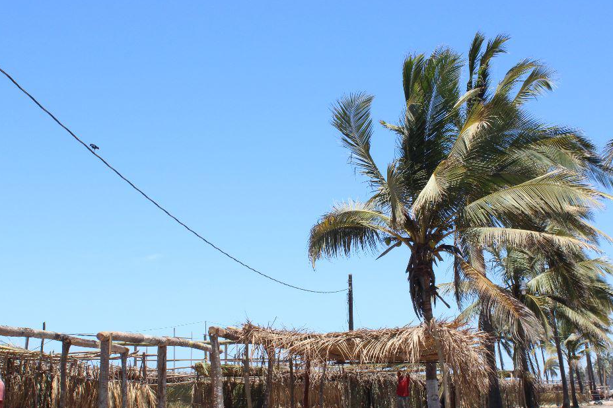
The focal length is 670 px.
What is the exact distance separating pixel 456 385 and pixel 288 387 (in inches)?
383

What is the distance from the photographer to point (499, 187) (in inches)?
534

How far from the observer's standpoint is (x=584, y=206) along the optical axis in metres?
14.0

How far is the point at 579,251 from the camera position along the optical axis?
19.4 m

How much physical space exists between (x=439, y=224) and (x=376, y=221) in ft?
4.45

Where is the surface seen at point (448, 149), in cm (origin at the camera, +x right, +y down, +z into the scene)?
(306, -117, 1430)

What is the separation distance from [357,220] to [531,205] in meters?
3.56

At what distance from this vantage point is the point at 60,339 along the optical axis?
12238 mm

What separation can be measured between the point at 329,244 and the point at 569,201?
521cm

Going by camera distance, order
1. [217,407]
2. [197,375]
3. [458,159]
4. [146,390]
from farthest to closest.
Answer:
[197,375] → [146,390] → [458,159] → [217,407]

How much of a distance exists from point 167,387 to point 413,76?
13843 millimetres

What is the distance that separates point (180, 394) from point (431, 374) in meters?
11.1

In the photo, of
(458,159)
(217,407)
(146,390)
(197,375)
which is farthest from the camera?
(197,375)

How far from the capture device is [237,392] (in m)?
20.9

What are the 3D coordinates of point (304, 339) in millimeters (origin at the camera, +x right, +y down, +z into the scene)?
(-38, 2344, 11438)

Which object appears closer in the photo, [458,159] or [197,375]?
[458,159]

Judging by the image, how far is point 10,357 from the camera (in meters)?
13.1

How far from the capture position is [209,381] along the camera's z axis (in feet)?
67.7

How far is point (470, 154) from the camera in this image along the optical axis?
13288mm

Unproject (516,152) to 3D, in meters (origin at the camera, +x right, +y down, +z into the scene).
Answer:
(4.55, -1.11, 14.37)

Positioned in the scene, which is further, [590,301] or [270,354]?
[590,301]

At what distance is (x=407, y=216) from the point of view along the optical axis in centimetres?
1392

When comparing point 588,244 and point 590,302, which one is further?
point 590,302
